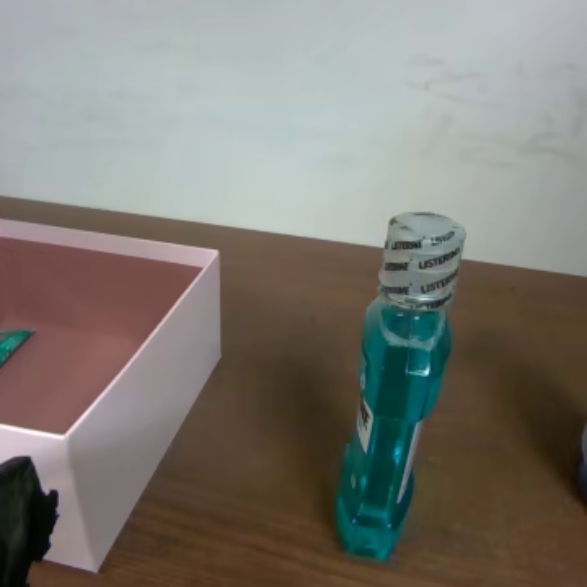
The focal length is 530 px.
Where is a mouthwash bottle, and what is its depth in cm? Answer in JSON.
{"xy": [406, 341], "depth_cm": 21.2}
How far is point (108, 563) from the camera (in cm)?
26.5
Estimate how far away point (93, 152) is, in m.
0.650
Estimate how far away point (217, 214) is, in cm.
65.5
